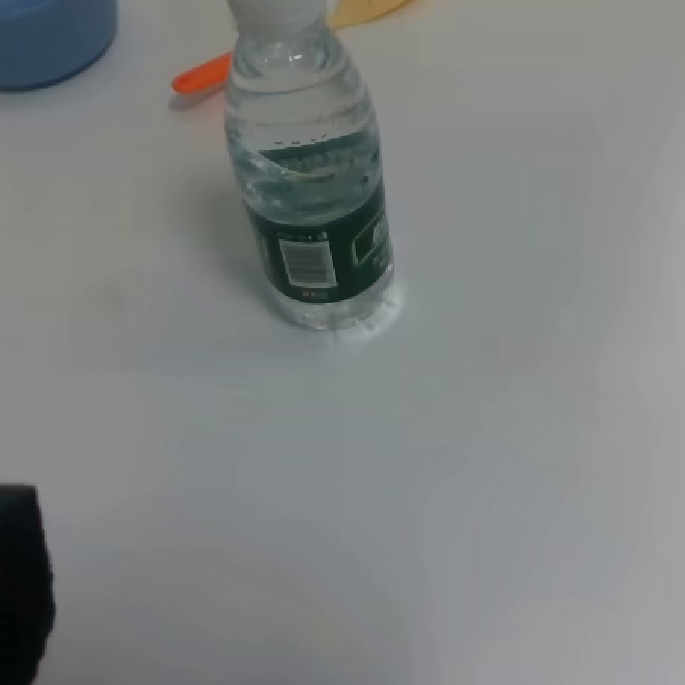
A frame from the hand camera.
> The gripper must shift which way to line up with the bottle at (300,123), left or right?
I'd say left.
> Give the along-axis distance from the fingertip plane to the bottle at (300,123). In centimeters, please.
Around 23.8 centimeters forward.
